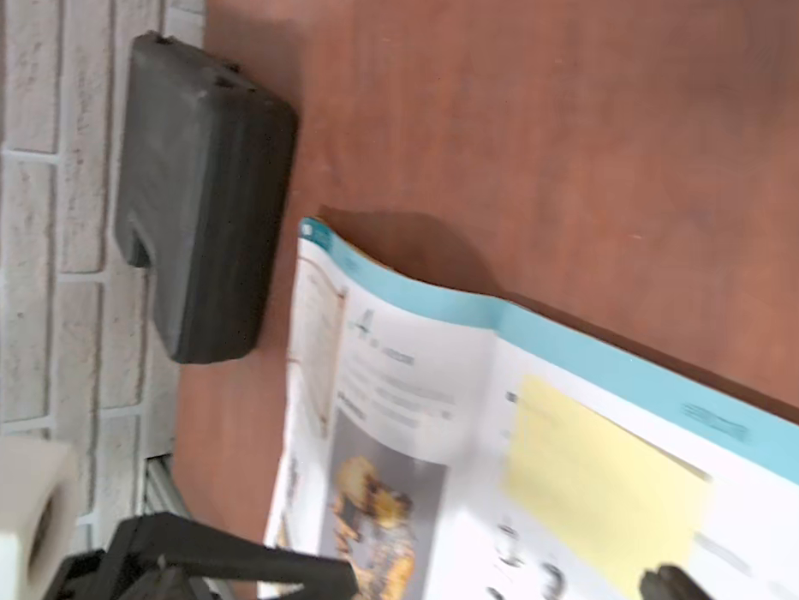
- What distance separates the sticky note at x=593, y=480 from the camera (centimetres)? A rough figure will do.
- 21 centimetres
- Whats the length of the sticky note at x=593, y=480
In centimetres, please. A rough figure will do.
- 7 centimetres
